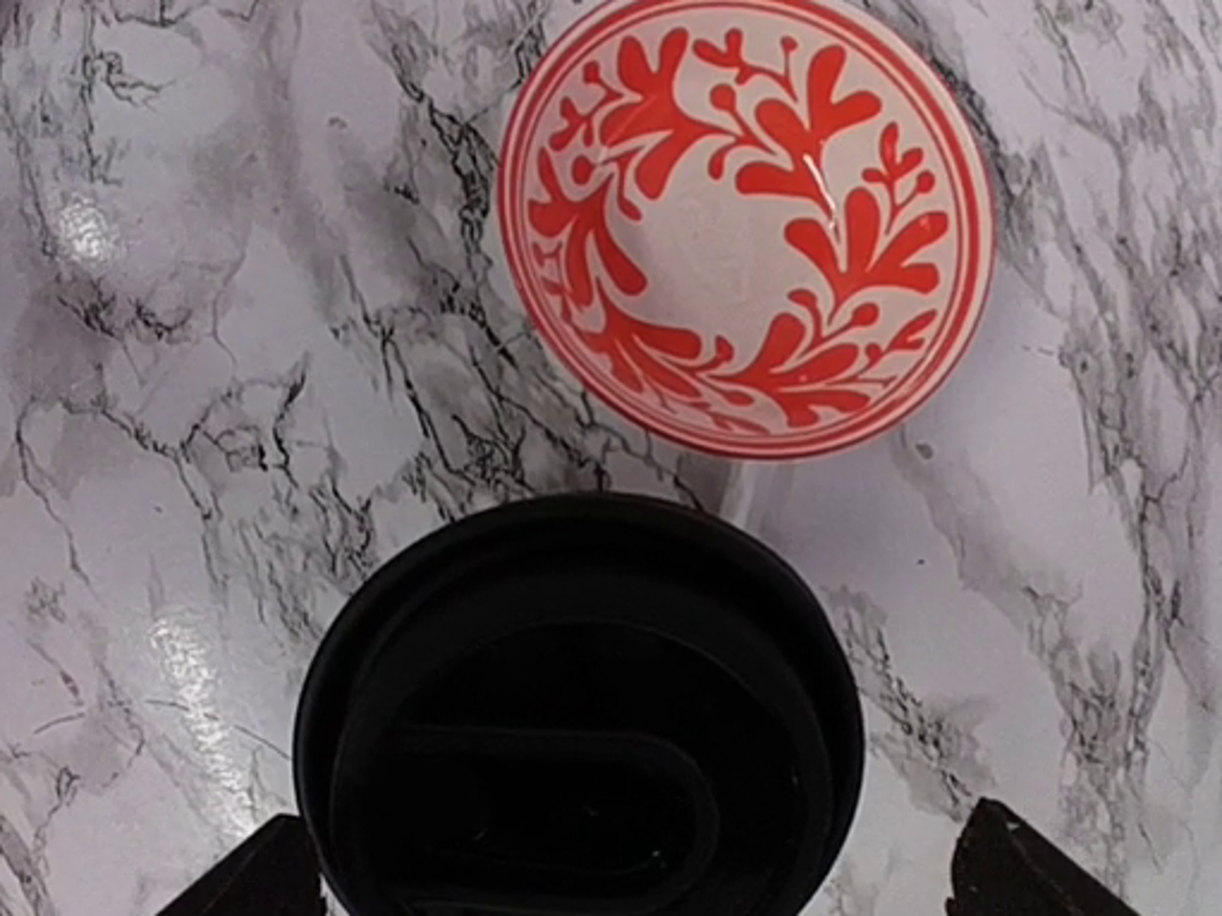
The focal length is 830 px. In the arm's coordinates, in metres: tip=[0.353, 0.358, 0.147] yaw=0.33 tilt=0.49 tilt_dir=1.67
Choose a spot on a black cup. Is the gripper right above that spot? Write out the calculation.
Black cup: at (579, 730)
Going straight down, the gripper lands at: (628, 825)
Gap right in the picture: about -0.006 m
Gap up in the picture: about 0.015 m
Picture right, in the arm's axes = (cos(yaw), sin(yaw)) = (cos(0.33), sin(0.33)) = (0.946, 0.324)
Picture up, in the arm's axes = (-sin(yaw), cos(yaw)) = (-0.324, 0.946)
Move = gap right * picture right + gap up * picture up = -0.006 * (0.946, 0.324) + 0.015 * (-0.324, 0.946) = (-0.011, 0.012) m
Goal = tip + move = (0.353, 0.358) + (-0.011, 0.012) = (0.342, 0.370) m
Length of the move = sqrt((-0.011)^2 + 0.012^2) = 0.016 m
Lined up (within 0.02 m)? 0.016 < 0.02, so yes
